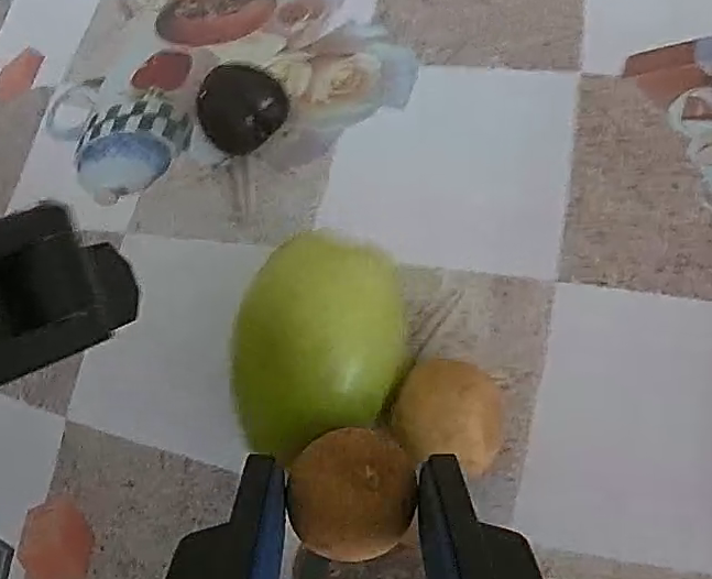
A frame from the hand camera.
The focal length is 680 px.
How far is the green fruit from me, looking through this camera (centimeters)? ~13.4 cm.
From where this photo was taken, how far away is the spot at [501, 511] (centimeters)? ~14.2 cm.
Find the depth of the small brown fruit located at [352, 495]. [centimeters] ~11.7 cm.
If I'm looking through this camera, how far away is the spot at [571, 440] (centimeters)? ~14.3 cm.
